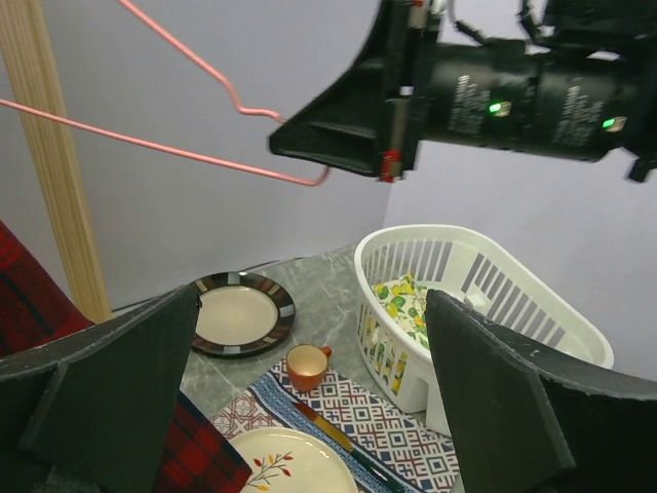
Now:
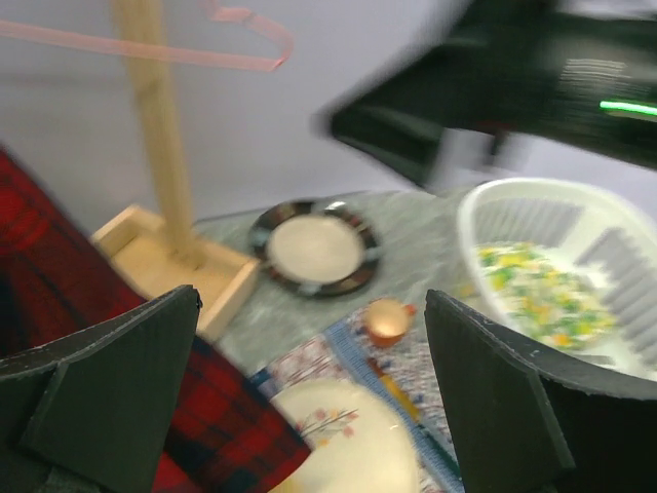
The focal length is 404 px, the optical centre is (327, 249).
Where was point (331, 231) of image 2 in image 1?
[247, 297]
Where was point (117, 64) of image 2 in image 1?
[25, 168]
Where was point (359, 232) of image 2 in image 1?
[272, 294]
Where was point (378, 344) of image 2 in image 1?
[301, 390]
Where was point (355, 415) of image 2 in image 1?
[290, 457]
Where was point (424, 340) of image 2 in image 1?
[344, 376]
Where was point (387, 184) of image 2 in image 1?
[293, 252]
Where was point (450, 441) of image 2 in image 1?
[380, 462]
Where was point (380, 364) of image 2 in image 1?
[307, 405]
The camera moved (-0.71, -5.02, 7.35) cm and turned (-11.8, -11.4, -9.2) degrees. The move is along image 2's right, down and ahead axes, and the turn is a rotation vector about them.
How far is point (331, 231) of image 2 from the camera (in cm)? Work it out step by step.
Match in image 1: (247, 297)
Lens distortion: small
Corrected for the turn = (247, 297) rotated by (11.8, 11.4, 9.2) degrees = (329, 207)
Shift in y = 207 - 231 = -24 px
Pixels from centre = 207 - 249 = -42 px
Depth = (focal length · move down - pixels from centre · move ahead) / shift = (404 · (-5.02) - (-42) · 7.35) / (-24) = (-2028.08 - (-308.7)) / (-24) = -1719.38 / (-24) = 71.6 cm
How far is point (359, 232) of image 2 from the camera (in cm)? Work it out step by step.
Match in image 1: (272, 294)
Lens distortion: small
Corrected for the turn = (272, 294) rotated by (11.8, 11.4, 9.2) degrees = (353, 208)
Shift in y = 208 - 232 = -24 px
Pixels from centre = 208 - 249 = -41 px
Depth = (focal length · move down - pixels from centre · move ahead) / shift = (404 · (-5.02) - (-41) · 7.35) / (-24) = (-2028.08 - (-301.35)) / (-24) = -1726.73 / (-24) = 71.9 cm
